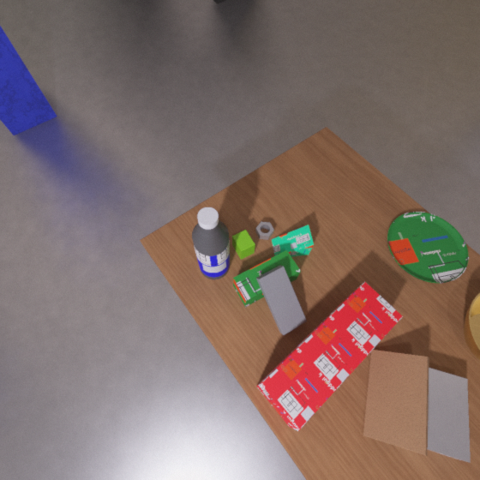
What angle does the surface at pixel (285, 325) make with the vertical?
57°.

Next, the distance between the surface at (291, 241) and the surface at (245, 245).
10 cm.

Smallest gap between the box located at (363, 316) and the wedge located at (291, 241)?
11 cm.

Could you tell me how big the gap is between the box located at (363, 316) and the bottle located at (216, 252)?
19 cm.

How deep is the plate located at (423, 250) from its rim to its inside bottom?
1 cm.

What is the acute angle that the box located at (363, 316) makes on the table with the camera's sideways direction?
41°.

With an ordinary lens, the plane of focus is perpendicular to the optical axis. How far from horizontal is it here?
27°.

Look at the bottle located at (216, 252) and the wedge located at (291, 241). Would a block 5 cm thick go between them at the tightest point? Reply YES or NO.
YES.

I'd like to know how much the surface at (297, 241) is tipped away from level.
34°.

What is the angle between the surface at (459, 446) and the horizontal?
0°.

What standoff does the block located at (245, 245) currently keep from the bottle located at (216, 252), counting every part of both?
2 cm.

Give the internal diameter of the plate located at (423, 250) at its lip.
16 cm.

